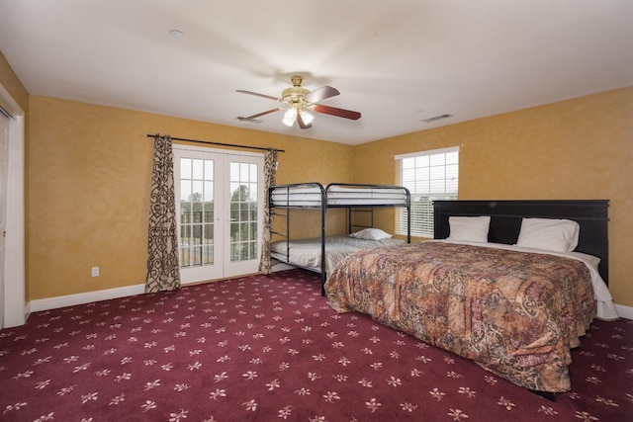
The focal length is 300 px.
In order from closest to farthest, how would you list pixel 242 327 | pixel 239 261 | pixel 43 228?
1. pixel 242 327
2. pixel 43 228
3. pixel 239 261

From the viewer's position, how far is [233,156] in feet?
15.5

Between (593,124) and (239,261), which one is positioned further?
(239,261)

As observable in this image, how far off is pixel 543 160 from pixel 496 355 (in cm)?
273

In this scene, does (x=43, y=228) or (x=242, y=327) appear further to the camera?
(x=43, y=228)

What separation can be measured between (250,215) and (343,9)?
3.57 metres

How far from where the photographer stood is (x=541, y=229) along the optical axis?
3.43 metres

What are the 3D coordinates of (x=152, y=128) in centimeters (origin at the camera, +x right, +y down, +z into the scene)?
(-220, -110, 406)

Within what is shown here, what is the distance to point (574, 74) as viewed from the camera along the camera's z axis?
2809 millimetres

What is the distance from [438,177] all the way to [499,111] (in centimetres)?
125

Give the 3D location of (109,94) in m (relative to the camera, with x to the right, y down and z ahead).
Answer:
(-2.29, -1.29, 3.34)

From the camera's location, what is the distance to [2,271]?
2.89 m

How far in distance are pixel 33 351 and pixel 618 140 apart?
584cm

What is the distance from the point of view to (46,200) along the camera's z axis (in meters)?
3.45

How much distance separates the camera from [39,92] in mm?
3287

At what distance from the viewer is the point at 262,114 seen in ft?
10.4

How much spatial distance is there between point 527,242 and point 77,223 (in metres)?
5.29

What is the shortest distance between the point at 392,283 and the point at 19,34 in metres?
3.50

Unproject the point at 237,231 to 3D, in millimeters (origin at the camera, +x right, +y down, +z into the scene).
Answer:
(-1256, 332, 4824)

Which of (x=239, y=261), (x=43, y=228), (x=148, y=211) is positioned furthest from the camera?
(x=239, y=261)

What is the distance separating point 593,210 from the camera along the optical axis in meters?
3.29

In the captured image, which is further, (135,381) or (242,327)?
(242,327)

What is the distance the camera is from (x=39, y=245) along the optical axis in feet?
11.3
